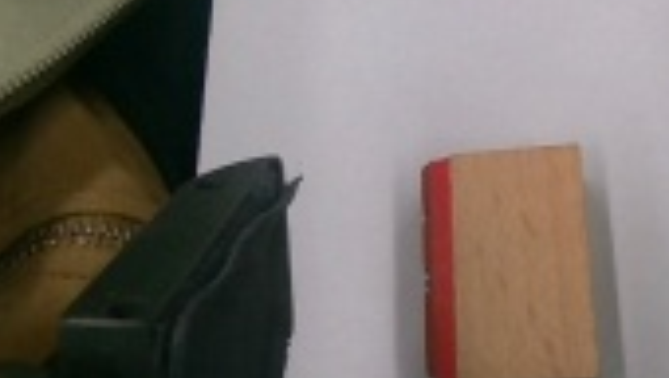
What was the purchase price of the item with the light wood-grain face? The purchase price of that item cannot be determined from the photo.
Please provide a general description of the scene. A wooden block with a red side rests on a plain, pale surface towards the right. A dark gripper finger enters from the lower left, and behind it are brown material and part of a light-coloured item with a zip-like edge.
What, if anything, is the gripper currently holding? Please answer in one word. Nothing
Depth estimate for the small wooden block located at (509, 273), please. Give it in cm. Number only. 12.3
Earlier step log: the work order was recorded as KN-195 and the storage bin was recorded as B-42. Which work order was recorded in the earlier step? The work order recorded in the earlier step was KN-195.
